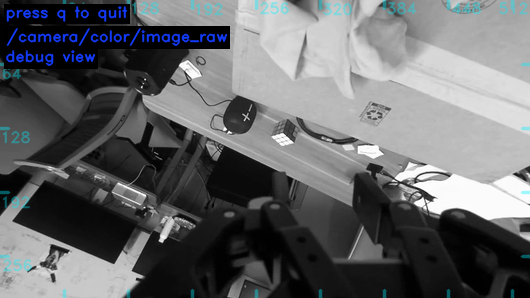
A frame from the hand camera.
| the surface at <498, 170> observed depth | 1.6 feet |
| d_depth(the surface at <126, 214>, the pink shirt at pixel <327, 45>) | 8.3 feet |
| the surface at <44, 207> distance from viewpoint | 8.7 feet |
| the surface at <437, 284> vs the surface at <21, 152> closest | the surface at <437, 284> |
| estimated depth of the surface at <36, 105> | 7.0 feet |
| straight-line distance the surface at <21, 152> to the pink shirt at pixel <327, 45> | 8.1 feet |
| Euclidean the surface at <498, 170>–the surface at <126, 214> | 9.9 feet |
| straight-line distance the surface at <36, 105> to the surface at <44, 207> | 3.4 feet |
